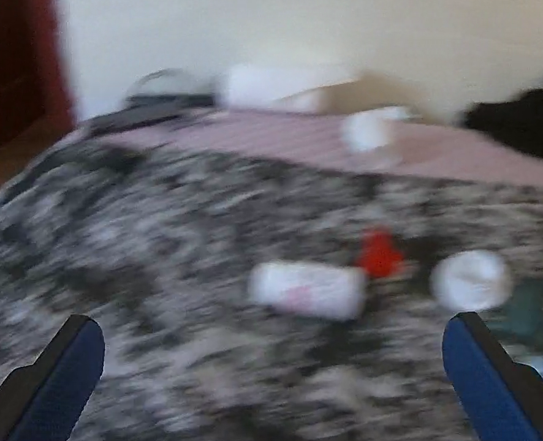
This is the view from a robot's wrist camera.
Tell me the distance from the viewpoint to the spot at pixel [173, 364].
Roughly 0.304m.

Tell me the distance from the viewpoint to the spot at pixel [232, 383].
Roughly 0.295m.

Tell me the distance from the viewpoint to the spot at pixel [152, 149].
Roughly 0.565m.

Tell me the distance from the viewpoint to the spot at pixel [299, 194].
Roughly 0.478m.

